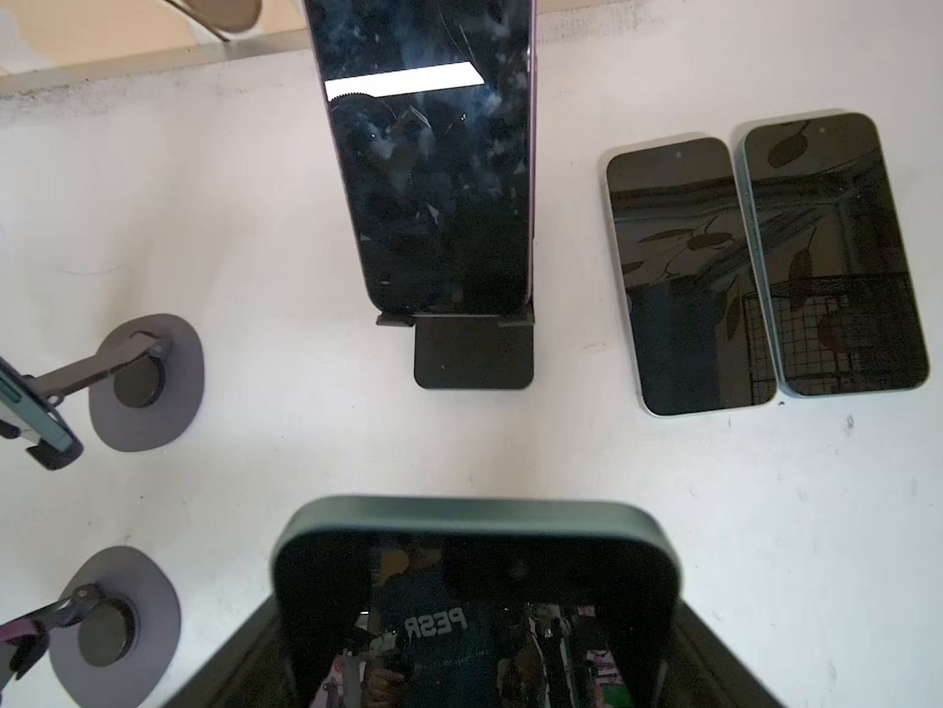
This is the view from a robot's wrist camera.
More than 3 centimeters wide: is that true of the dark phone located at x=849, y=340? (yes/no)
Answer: Yes.
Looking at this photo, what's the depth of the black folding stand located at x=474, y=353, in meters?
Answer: 0.242 meters.
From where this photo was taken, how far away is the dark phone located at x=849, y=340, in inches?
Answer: 8.6 inches.
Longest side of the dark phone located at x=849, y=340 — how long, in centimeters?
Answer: 14.7 centimeters.
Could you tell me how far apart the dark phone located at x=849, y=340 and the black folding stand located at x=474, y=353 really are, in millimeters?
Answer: 200 millimeters.
